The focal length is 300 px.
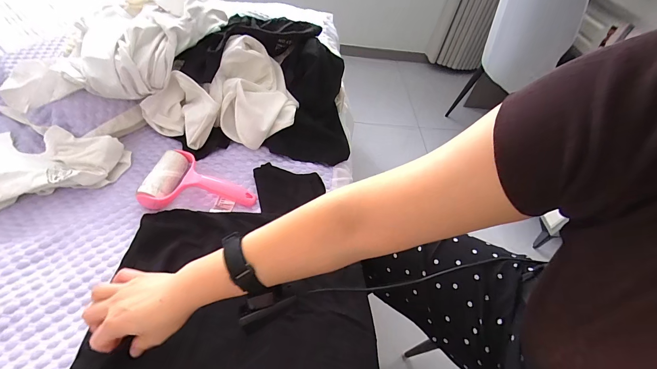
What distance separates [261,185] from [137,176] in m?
0.245

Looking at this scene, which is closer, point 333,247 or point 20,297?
point 333,247

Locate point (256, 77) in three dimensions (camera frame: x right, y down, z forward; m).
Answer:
(-0.158, -0.235, 0.659)

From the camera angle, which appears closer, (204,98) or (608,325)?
(608,325)

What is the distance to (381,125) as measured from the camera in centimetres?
156.1

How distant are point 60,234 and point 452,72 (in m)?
2.123

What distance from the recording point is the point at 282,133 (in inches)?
25.32

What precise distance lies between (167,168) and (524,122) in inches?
21.52

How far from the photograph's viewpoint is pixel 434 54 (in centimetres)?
186.0

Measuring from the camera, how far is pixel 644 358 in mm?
180

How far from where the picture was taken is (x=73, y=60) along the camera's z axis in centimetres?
57.6

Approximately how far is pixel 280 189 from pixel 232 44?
12.86 inches

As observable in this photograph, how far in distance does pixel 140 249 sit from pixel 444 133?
1.583 meters

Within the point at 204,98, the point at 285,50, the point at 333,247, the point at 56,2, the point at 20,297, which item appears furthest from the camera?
the point at 56,2

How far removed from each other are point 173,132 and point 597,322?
2.344ft

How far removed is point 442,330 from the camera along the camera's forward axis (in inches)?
18.84

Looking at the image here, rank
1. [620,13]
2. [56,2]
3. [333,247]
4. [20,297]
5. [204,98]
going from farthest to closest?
[56,2] → [620,13] → [204,98] → [20,297] → [333,247]

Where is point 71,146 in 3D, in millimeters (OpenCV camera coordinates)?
(-466, -70, 546)

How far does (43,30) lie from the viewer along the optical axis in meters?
0.959

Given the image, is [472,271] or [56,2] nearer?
[472,271]

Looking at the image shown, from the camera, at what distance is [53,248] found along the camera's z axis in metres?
0.480

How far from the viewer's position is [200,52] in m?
0.628

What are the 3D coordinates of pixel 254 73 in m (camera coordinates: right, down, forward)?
(-0.160, -0.241, 0.655)
